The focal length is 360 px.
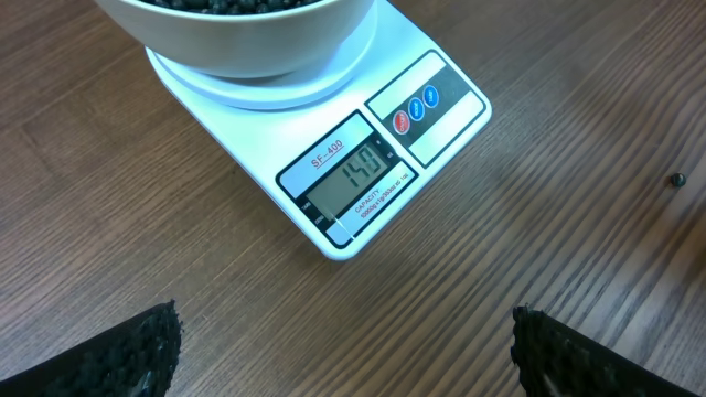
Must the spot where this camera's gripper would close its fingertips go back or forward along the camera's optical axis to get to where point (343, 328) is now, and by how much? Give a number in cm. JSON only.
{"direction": "forward", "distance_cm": 10.8}

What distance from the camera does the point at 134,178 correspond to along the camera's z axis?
0.212m

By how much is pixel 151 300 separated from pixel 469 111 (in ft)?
0.727

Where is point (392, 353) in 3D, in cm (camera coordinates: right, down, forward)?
(2.1, 8.7, 20.2)

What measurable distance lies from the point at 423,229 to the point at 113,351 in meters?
0.181

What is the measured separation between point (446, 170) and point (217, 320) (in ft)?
0.549

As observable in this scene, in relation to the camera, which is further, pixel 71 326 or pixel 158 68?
pixel 158 68

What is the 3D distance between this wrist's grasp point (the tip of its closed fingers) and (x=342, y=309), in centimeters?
11.5

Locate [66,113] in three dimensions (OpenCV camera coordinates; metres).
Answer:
(-0.178, -0.053, 0.218)

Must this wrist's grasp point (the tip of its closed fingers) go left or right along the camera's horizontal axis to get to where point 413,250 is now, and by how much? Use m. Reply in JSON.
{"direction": "right", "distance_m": 0.037}

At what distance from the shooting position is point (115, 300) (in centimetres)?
19.2

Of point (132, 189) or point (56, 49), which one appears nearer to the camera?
point (132, 189)

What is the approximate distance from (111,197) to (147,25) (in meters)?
0.117

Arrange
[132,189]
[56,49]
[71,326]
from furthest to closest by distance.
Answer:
[56,49]
[132,189]
[71,326]

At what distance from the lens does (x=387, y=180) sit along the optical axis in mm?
213

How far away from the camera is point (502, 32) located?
0.929ft

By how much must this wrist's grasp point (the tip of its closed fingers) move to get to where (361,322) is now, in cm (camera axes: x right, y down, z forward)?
(0.5, 3.7, 11.0)

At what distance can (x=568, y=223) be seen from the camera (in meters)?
0.241

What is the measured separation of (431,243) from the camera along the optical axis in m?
0.224

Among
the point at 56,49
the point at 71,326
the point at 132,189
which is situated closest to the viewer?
the point at 71,326

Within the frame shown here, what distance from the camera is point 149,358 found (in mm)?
82

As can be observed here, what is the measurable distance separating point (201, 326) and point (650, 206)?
308 mm

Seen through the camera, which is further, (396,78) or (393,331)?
(396,78)

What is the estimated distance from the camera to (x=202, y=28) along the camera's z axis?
0.132m

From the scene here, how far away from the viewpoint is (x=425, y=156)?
22.2 cm

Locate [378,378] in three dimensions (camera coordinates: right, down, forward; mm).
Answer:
(13, 99, 198)

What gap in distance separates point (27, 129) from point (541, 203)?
0.328m
